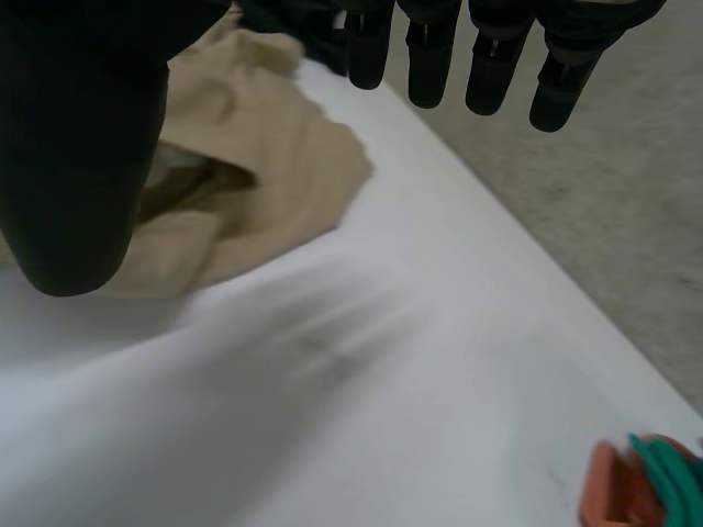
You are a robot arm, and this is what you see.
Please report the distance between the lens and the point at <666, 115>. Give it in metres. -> Roughly 0.552 metres from the viewpoint.
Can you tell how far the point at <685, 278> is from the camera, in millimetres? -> It's about 574 millimetres away.
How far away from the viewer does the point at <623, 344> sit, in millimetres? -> The camera is 600 millimetres from the point at <623, 344>.
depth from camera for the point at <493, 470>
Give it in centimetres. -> I'd estimate 29.6 centimetres.
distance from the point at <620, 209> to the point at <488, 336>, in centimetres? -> I get 35.8 centimetres.
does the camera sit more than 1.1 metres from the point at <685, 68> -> Nope.
